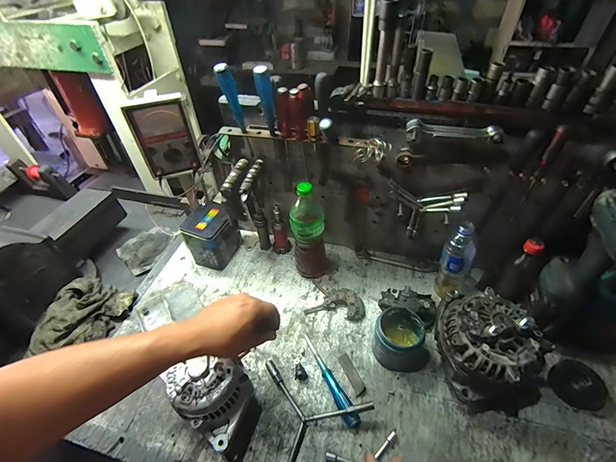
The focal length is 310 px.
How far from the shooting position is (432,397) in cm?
59.6

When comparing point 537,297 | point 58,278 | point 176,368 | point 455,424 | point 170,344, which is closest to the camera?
point 170,344

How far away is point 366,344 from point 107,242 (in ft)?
2.779

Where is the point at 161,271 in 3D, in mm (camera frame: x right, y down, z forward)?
(-405, 112, 848)

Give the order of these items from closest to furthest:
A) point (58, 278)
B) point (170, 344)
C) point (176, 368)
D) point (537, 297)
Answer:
point (170, 344), point (176, 368), point (537, 297), point (58, 278)

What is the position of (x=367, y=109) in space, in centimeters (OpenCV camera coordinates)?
(11.3, -23.2, 58.6)

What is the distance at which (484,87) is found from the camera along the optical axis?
0.503 metres

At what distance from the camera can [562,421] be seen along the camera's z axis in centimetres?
55.9

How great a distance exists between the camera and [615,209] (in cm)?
46.6

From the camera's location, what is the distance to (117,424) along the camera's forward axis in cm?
57.5

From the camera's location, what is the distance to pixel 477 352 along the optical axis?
49.8 centimetres

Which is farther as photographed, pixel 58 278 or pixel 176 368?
pixel 58 278

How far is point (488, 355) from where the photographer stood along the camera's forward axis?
0.494 metres

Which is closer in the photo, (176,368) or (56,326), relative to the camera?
(176,368)

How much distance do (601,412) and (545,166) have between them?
0.469 meters

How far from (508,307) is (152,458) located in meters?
0.674

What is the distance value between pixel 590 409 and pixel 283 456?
57.5 centimetres

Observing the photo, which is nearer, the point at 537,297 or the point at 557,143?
the point at 557,143

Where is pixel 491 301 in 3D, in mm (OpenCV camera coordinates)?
(321, 123, 538)

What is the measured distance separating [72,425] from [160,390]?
0.915 ft

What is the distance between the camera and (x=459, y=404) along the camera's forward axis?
58.2 centimetres

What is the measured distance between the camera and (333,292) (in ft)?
2.458

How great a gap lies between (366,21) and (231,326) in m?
0.537
